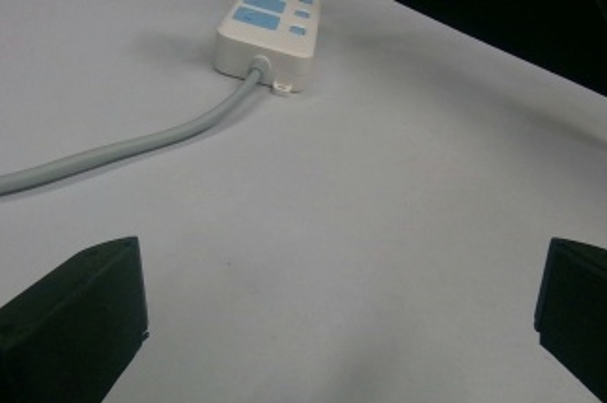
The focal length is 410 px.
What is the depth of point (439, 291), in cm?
19.8
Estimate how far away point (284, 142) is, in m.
0.255
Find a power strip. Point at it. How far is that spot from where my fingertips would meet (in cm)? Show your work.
Where the fingertips would meet: pixel (337, 251), depth ≈ 11.4 cm
Power strip: pixel (268, 28), depth ≈ 30.5 cm
Ahead = object depth - fingertip depth = 30.5 - 11.4 = 19.1 cm
Right of the fingertips ≈ -3.6 cm
Down from the fingertips ≈ -15.5 cm
Straight-line distance = √(ahead² + right² + down²) = √(19.1² + (-3.6)² + (-15.5)²) = 24.9 cm
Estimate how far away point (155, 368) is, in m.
0.141
